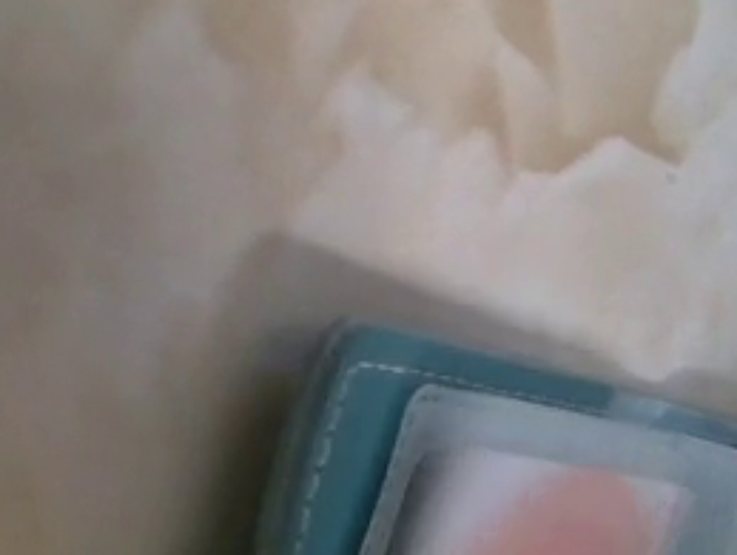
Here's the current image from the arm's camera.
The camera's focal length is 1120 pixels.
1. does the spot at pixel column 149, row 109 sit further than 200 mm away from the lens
No.
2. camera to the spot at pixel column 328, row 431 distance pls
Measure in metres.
0.09 m.
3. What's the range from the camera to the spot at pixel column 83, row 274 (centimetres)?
8 cm.
